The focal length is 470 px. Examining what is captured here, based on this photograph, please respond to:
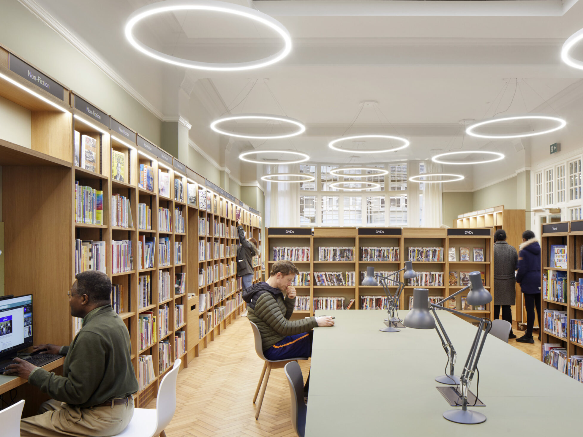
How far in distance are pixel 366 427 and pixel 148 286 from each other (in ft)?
10.7

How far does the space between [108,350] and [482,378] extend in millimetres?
2008

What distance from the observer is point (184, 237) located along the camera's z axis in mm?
5933

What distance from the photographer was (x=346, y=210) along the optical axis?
57.3ft

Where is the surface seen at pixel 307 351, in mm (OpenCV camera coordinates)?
(140, 1167, 4130)

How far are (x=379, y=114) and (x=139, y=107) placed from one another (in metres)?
6.30

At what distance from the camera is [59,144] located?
304 cm

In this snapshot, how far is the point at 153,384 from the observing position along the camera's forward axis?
481cm

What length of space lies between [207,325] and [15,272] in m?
4.38

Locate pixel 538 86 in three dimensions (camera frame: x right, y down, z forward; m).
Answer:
(4.53, -2.43, 8.36)

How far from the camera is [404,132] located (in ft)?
38.6

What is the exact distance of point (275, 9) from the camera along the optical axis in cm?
587

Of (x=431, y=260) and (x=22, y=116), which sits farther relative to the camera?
(x=431, y=260)

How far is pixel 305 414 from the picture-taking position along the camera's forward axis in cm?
253

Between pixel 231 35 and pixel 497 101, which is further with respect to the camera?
pixel 497 101

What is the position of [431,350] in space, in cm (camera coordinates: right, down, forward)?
(96, 90, 319)

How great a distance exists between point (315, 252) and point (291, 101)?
384 centimetres

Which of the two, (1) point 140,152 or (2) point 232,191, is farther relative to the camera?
(2) point 232,191

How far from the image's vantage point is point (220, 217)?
855 cm

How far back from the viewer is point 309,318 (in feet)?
13.0

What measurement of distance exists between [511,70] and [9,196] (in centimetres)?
654

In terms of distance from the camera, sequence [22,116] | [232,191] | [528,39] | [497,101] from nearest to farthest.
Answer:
[22,116]
[528,39]
[497,101]
[232,191]

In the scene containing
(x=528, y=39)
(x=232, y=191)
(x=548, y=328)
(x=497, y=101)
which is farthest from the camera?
(x=232, y=191)
